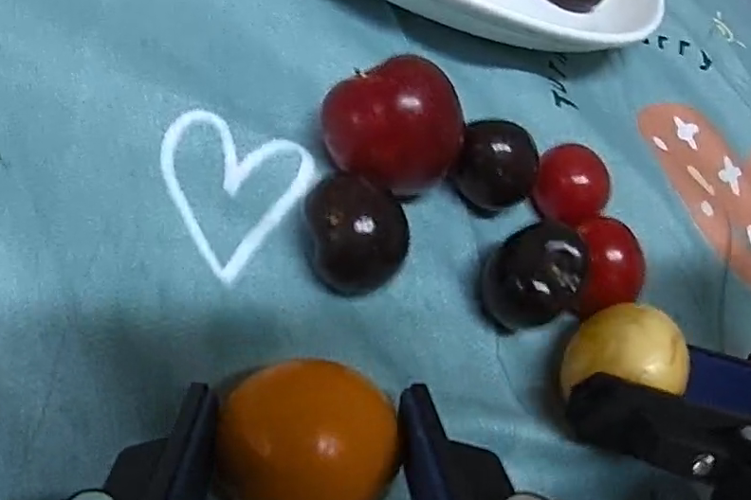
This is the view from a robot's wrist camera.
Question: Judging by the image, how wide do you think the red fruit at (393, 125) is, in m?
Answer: That'd be about 0.038 m.

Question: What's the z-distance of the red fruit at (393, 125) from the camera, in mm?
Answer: Estimated at 146 mm.

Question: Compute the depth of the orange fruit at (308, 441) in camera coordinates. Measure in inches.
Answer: Depth: 4.0 in.

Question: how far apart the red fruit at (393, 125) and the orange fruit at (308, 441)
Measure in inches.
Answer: Somewhere around 3.3 in.

